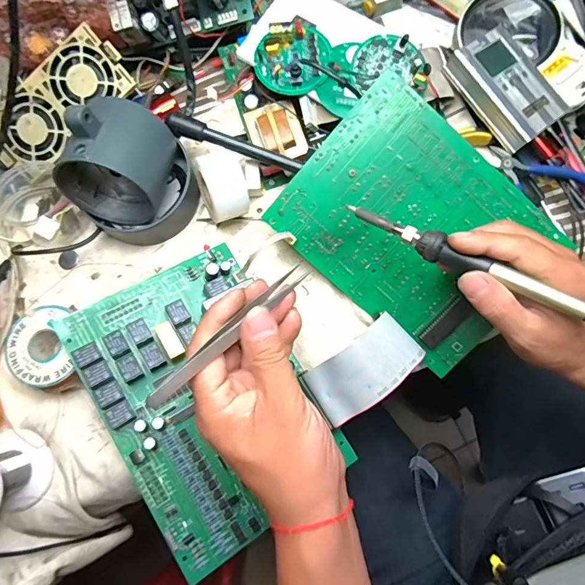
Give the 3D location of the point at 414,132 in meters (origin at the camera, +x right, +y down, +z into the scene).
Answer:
(0.100, -0.132, 0.349)

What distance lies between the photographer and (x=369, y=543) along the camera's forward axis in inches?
17.77

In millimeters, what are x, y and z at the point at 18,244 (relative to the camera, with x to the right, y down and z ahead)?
(-256, -44, 398)

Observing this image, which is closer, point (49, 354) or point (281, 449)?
point (281, 449)

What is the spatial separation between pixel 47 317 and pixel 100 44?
24.7 cm

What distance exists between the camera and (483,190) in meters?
0.355

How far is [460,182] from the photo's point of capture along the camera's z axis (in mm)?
354

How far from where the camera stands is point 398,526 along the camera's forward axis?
0.455 meters

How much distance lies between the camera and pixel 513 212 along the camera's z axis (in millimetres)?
355

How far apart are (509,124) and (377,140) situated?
0.126m

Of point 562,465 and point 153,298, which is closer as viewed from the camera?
point 153,298

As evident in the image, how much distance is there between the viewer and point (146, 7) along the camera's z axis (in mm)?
391

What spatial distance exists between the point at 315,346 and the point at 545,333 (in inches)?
7.01

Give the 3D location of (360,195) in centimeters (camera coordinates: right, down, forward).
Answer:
(5.8, -8.3, 36.1)

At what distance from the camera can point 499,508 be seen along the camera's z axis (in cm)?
38.9

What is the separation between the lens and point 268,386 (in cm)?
24.4

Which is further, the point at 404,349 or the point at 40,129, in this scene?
the point at 40,129

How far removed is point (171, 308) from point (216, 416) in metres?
0.136

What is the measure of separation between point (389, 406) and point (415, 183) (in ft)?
2.479

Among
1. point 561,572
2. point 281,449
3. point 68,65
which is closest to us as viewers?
point 281,449

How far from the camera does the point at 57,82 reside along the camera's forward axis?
1.272 feet

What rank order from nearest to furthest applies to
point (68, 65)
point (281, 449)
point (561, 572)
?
point (281, 449), point (561, 572), point (68, 65)

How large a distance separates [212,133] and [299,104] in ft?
0.278
